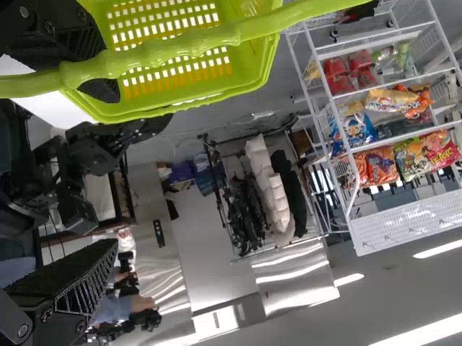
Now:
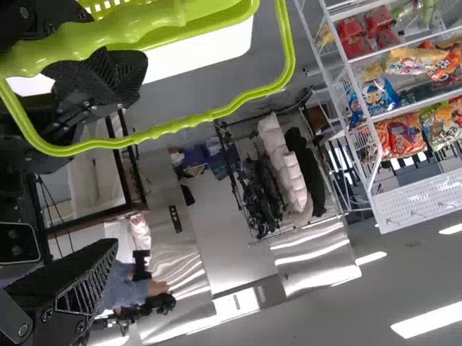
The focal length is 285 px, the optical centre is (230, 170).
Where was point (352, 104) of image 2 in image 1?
[334, 135]
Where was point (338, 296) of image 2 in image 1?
[316, 317]
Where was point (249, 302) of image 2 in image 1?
[228, 320]
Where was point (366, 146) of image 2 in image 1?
[346, 174]
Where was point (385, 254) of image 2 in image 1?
[363, 276]
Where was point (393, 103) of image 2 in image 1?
[370, 136]
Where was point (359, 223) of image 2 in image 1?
[339, 245]
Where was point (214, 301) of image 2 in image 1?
[193, 319]
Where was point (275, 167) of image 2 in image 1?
[260, 188]
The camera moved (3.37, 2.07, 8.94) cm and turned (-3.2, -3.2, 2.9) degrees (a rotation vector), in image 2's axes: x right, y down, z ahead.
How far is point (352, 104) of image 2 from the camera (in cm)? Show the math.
In image 1: (334, 135)
Lens distortion: small
Without the rotation = (334, 135) rotated by (3.2, 3.2, -2.9) degrees = (351, 112)
Disparity in y = 112 - 104 = 8 px, too small to triangulate
Estimated depth ≈ 137.5 cm
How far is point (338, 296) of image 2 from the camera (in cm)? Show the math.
In image 1: (316, 317)
Lens distortion: small
Without the rotation = (316, 317) rotated by (3.2, 3.2, -2.9) degrees = (338, 295)
Disparity in y = 295 - 296 = -1 px, too small to triangulate
Estimated depth ≈ 394.2 cm
